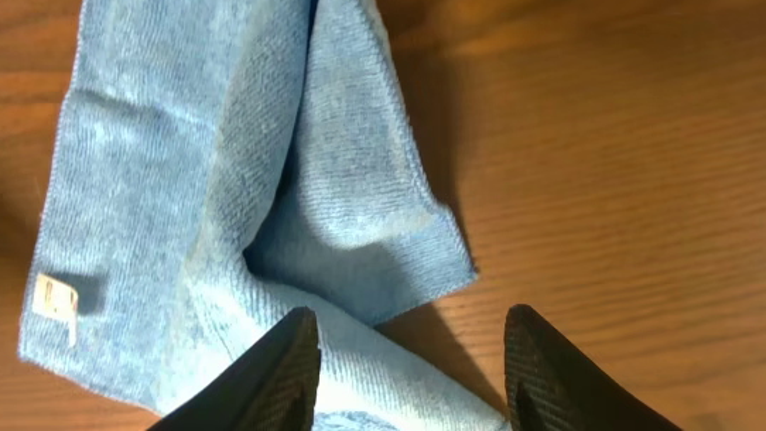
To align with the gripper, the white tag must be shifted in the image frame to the right.
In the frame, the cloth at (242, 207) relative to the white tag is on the right.
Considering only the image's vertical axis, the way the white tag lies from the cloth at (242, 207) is down.
